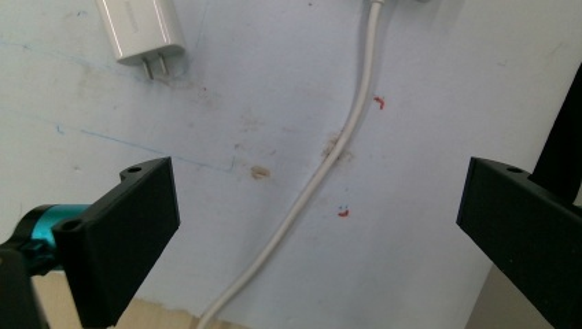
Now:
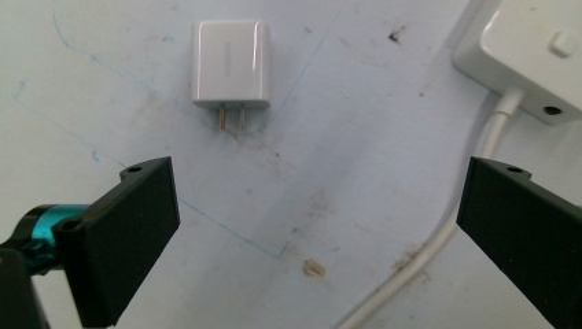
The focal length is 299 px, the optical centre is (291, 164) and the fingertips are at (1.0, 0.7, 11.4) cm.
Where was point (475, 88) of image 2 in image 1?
out of view
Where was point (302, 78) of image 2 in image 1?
[206, 17]
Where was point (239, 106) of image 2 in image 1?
[157, 55]
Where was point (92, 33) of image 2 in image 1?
[14, 25]
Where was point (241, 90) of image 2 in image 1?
[152, 41]
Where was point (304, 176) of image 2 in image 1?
[231, 100]
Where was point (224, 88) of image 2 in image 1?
[137, 43]
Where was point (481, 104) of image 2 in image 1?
out of view
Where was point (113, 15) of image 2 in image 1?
[25, 3]
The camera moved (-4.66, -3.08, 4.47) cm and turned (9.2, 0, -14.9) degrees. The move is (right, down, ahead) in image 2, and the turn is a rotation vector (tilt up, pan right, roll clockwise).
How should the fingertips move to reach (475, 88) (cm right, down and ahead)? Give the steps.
In image 1: out of view, so can't triangulate
Depth by eye ≈ 20.0 cm
Right of the camera ≈ 12.5 cm
Down from the camera ≈ -5.2 cm
From the fingertips = (right, down, depth) − fingertips = (12.5, -5.2, 20.0) − (1.0, 0.7, 11.4) = (11.5, -5.9, 8.6) cm
Is that point where the fingertips would close? no
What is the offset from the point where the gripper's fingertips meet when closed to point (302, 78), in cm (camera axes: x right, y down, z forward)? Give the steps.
In image 1: (206, 17)
Lens distortion: small
With the camera's turn undone = (206, 17) rotated by (-9.2, 0, 14.9) degrees = (244, 57)
Disparity in x = 244 − 302 = -58 px
Pixels from centre = 244 − 291 = -47 px
Depth = (focal length × move right − pixels from centre × move ahead) / disparity = (299 × (-4.66) − (-47) × 4.47) / (-58) = (-1393.34 − (-210.09)) / (-58) = -1183.25 / (-58) = 20.4 cm
Right of the camera = (x − centre x) × depth / focal length = (302 − 291) × 20.4 / 299 = 0.8 cm
Down from the camera = (y − centre y) × depth / focal length = (78 − 164) × 20.4 / 299 = -5.9 cm
From the fingertips = (right, down, depth) − fingertips = (0.8, -5.9, 20.4) − (1.0, 0.7, 11.4) = (-0.2, -6.6, 9.0) cm
Is that point where the fingertips would close? no
